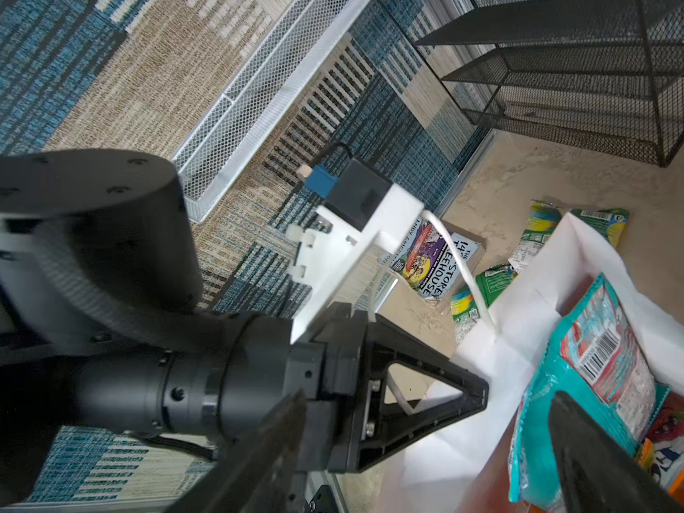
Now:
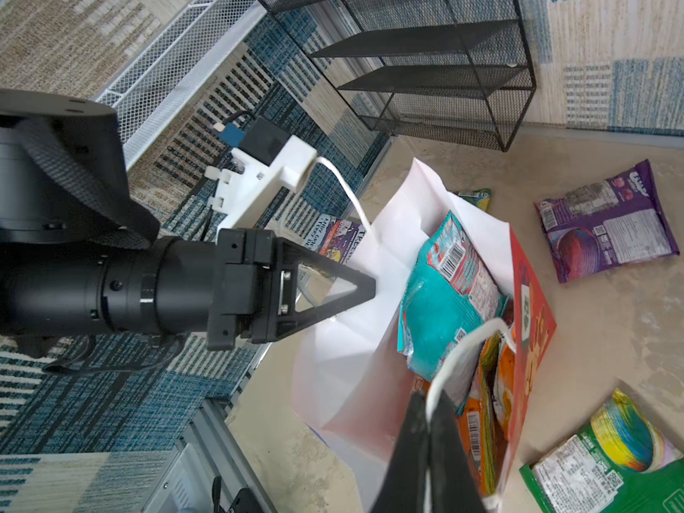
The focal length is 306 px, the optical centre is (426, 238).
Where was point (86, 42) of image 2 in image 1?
[208, 46]
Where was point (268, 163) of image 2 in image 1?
[361, 227]
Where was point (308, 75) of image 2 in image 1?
[410, 63]
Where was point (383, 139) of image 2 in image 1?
[484, 131]
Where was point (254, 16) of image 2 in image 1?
[359, 3]
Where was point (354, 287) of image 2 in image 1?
[458, 392]
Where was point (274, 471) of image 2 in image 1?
[351, 479]
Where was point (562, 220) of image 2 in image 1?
out of view
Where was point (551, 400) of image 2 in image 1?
out of view
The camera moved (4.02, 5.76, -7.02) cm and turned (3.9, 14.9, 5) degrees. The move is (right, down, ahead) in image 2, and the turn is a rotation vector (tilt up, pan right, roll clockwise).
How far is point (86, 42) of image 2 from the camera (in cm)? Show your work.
Match in image 1: (208, 46)
Lens distortion: small, but non-square pixels can throw off triangulation
Depth ≈ 40.2 cm
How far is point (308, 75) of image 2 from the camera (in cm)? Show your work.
Match in image 1: (410, 63)
Lens distortion: small, but non-square pixels can throw off triangulation
Depth ≈ 63.6 cm
